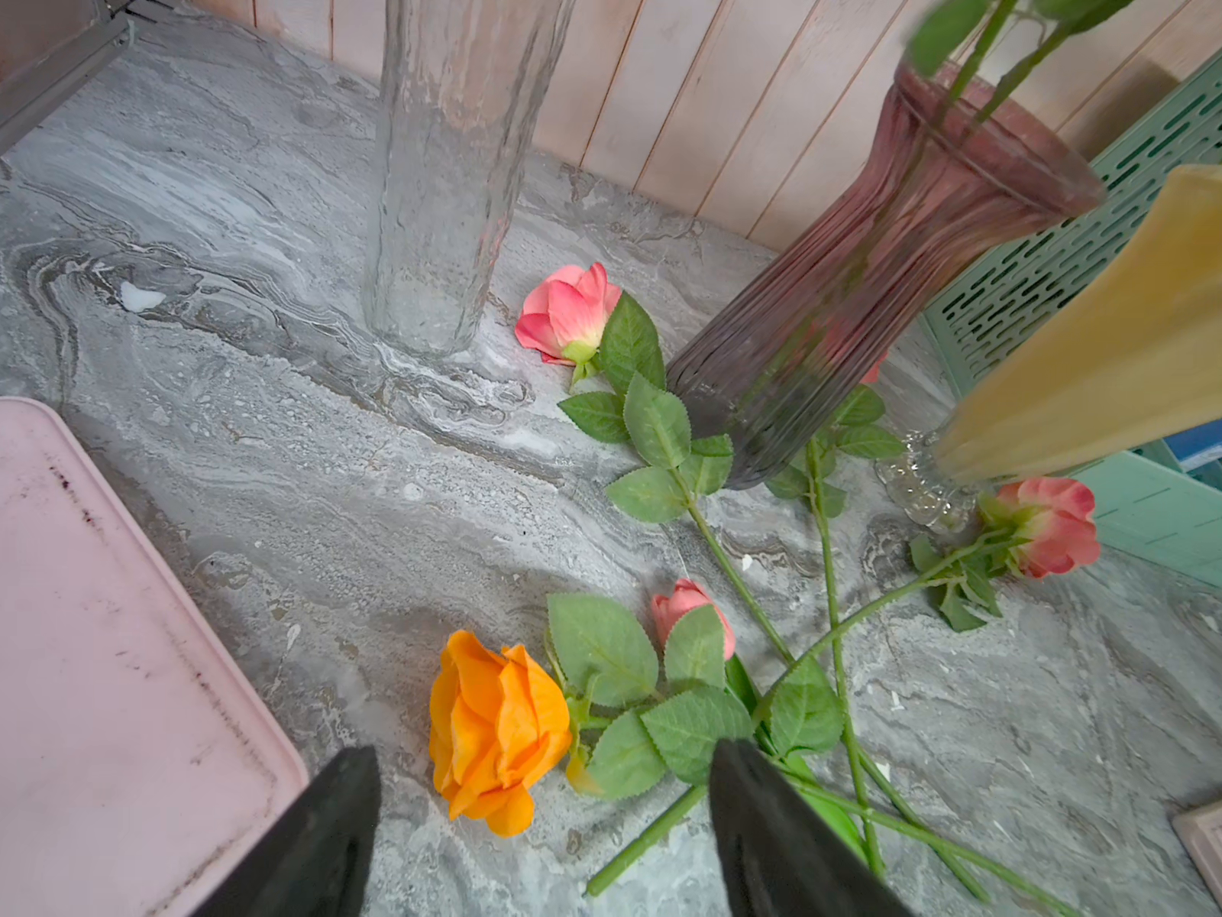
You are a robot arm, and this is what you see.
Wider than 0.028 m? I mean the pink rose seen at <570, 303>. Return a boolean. true
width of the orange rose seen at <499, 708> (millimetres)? Maybe 54 mm.
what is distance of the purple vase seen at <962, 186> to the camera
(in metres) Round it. Roughly 0.20 m.
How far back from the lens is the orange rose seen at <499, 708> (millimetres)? About 186 mm.
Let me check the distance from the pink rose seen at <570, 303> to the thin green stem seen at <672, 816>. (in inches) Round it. Around 10 in.
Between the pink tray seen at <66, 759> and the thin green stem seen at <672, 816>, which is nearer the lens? The closer one is the pink tray.
